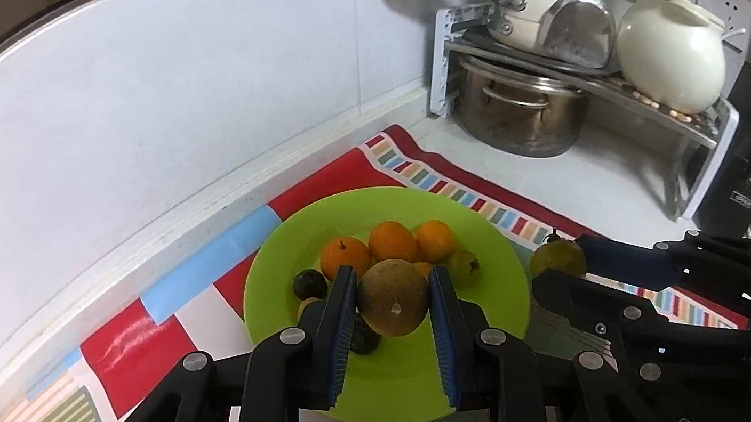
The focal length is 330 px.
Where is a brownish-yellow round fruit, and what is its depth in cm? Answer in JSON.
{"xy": [394, 288], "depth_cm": 10.7}
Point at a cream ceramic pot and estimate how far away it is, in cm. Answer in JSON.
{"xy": [657, 53], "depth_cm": 24.0}
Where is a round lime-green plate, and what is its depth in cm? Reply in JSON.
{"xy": [391, 387], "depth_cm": 18.7}
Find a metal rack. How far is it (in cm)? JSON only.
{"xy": [447, 40], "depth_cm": 39.9}
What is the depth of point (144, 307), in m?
0.211
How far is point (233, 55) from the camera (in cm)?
23.3
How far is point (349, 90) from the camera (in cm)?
36.4
